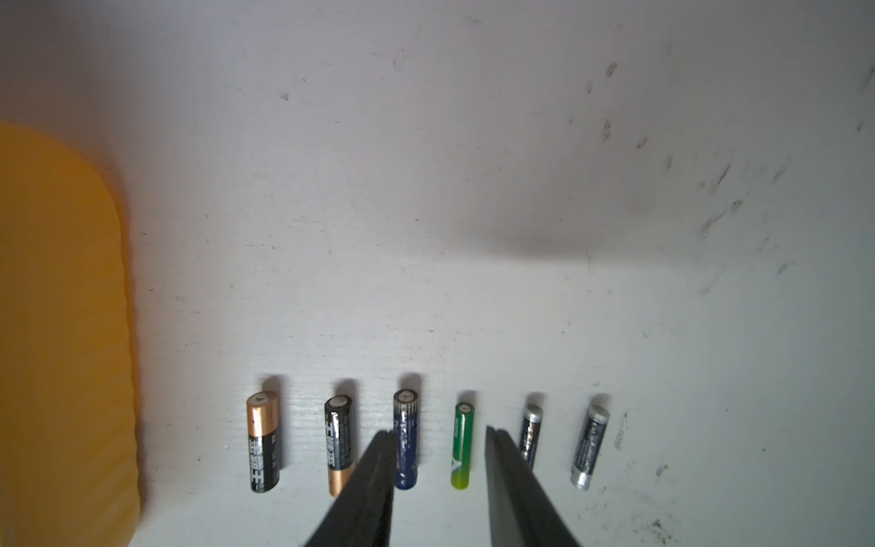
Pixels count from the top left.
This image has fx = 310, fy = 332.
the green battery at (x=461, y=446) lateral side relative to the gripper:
Right
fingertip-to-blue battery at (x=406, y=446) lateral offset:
1.6cm left
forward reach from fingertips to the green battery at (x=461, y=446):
4.4cm
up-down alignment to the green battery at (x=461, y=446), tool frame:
6.1cm down
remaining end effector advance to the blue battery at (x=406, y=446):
4.1cm
